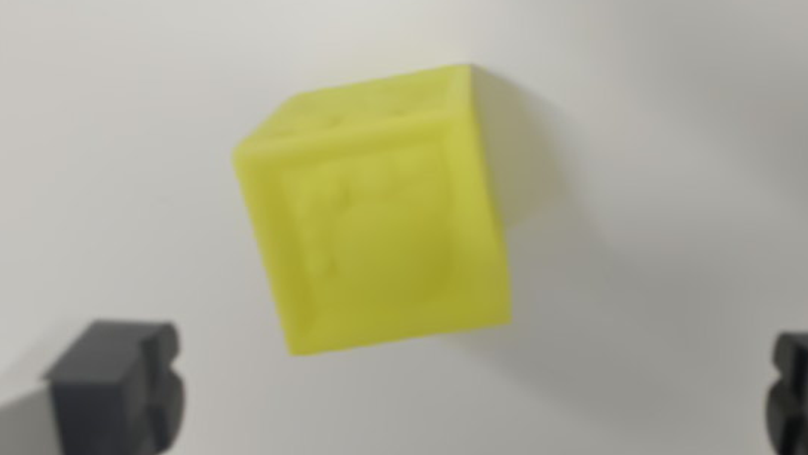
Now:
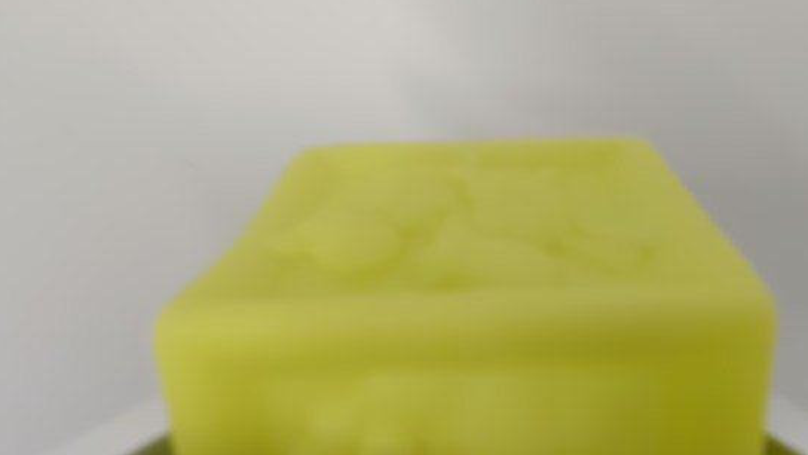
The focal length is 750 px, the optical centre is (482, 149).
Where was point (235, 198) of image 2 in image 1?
[204, 218]
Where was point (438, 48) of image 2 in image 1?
[346, 67]
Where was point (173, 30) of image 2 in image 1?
[128, 89]
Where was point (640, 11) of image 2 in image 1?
[506, 9]
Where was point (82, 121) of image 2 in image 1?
[70, 174]
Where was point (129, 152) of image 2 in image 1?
[112, 194]
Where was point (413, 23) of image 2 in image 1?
[321, 50]
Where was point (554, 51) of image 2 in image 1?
[442, 54]
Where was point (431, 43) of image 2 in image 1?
[339, 64]
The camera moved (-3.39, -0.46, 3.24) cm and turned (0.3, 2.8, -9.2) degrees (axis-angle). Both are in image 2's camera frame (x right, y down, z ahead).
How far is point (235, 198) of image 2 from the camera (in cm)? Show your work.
Same point in image 1: (204, 218)
Lens distortion: small
Without the rotation = (204, 218) rotated by (-0.3, -2.8, 9.2) degrees = (154, 174)
Shift in x = 154 - 235 = -81 px
Pixels from centre = 154 - 482 = -328 px
Depth = (focal length · move right - pixels from centre · move ahead) / shift = (750 · (-3.39) - (-328) · 3.24) / (-81) = (-2542.5 - (-1062.72)) / (-81) = -1479.78 / (-81) = 18.3 cm
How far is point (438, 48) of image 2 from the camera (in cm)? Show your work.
Same point in image 1: (346, 67)
Lens distortion: small
Without the rotation = (346, 67) rotated by (-0.3, -2.8, 9.2) degrees = (323, 46)
Shift in x = 323 - 438 = -115 px
Pixels from centre = 323 - 482 = -159 px
Depth = (focal length · move right - pixels from centre · move ahead) / shift = (750 · (-3.39) - (-159) · 3.24) / (-115) = (-2542.5 - (-515.16)) / (-115) = -2027.34 / (-115) = 17.6 cm
